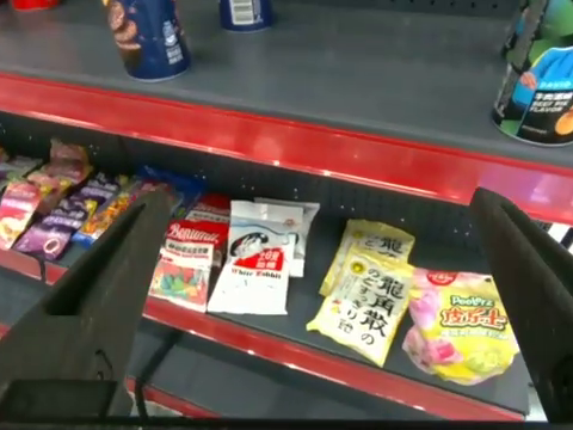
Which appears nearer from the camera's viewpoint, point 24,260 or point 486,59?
point 486,59

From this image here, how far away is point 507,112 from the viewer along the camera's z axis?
0.296 metres

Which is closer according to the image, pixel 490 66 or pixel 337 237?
pixel 490 66

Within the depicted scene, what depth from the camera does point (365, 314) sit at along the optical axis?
65.4cm

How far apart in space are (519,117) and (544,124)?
0.017m

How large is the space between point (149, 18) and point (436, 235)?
631mm

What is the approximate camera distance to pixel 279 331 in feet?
2.167

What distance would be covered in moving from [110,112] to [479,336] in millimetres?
537

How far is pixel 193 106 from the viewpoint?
1.162ft

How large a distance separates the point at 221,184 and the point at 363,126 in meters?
0.612

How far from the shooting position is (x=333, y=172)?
0.328 m

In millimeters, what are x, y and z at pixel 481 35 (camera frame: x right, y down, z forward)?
(229, -211, 458)

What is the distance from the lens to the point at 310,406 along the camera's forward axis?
0.968m

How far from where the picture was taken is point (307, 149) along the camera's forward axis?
1.080ft

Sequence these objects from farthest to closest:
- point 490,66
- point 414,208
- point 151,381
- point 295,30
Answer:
1. point 151,381
2. point 414,208
3. point 295,30
4. point 490,66

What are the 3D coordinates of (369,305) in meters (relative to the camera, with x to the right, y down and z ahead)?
(0.140, 0.153, 0.666)

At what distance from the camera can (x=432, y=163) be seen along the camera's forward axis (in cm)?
30.2
